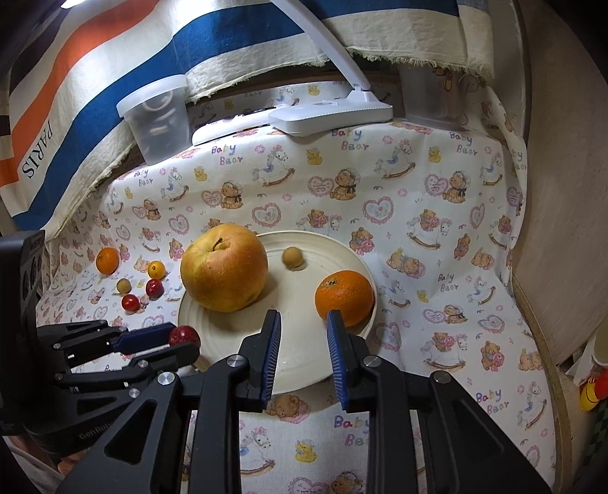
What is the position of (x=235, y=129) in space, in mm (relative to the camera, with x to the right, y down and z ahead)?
(-85, -156, 249)

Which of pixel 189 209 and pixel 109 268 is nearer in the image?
pixel 189 209

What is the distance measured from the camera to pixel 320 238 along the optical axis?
264mm

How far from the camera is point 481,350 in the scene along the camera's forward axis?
0.161 metres

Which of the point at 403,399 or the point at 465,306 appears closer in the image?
the point at 403,399

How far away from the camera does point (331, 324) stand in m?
0.105

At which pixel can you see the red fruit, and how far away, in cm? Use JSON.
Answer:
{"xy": [185, 336], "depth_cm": 15.1}

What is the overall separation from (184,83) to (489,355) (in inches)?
17.95

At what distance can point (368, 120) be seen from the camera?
20.4cm

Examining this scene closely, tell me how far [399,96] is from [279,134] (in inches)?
7.45

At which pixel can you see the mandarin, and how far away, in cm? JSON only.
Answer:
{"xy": [344, 293], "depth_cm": 17.7}

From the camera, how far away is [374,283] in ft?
0.639

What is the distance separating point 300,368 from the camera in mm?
172

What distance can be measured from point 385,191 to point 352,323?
14.6cm

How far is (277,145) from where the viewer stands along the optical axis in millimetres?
215

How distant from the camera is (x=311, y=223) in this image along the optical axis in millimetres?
271

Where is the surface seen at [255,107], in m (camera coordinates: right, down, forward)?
(-0.071, -0.215, 0.282)

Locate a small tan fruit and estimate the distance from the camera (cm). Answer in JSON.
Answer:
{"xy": [293, 258], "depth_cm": 25.7}

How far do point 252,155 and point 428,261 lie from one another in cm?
22.5

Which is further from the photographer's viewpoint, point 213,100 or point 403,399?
point 213,100
